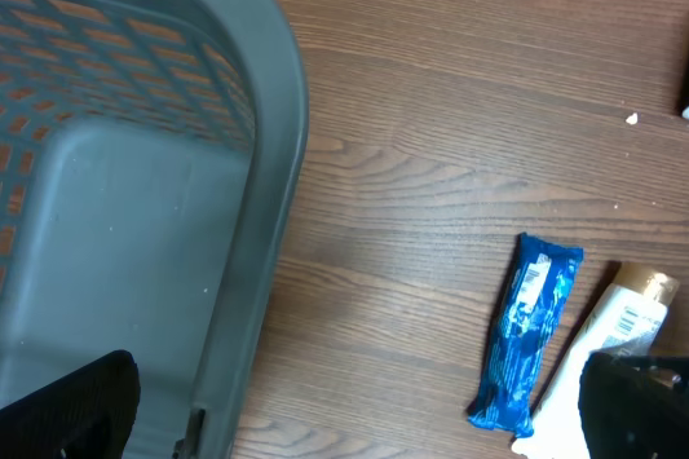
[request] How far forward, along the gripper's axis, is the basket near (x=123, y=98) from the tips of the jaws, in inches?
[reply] ~10.5 in
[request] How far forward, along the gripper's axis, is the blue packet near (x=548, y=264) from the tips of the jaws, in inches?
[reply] ~10.3 in
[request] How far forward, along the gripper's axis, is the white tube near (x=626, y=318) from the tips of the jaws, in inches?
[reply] ~9.0 in
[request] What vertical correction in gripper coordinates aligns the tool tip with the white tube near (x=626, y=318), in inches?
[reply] down: 6.5 in
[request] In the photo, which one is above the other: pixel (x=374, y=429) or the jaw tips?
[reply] the jaw tips
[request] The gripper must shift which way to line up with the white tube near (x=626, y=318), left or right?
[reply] right
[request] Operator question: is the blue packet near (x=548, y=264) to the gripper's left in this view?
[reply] no
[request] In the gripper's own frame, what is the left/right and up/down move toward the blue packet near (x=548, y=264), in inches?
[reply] right: 7.1 in, down: 5.0 in
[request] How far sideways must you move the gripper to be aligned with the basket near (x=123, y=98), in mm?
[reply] left: 180 mm
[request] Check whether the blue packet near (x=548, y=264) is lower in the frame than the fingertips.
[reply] no
